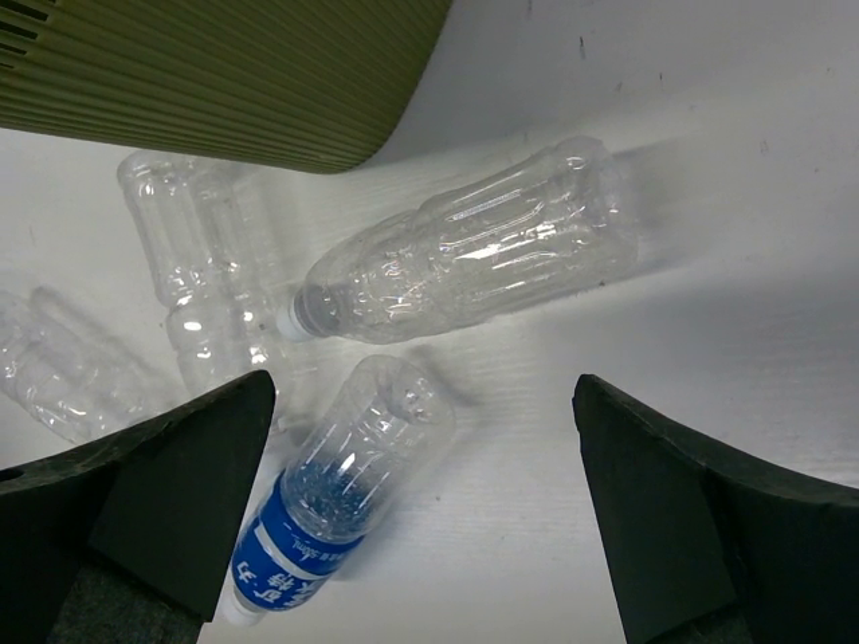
| the white cap near (x=234, y=609) distance (gripper tips) (millimeters) | 280 |
| forward gap from the gripper tips along the gripper's pointing direction to the bottle near (x=385, y=428) (millimeters) | 55 |
| measured fingertip distance to the blue label near (x=282, y=564) (millimeters) | 206 |
| side offset from the jaws to the bottle near (x=385, y=428) (millimeters; positive means right) | -24 |
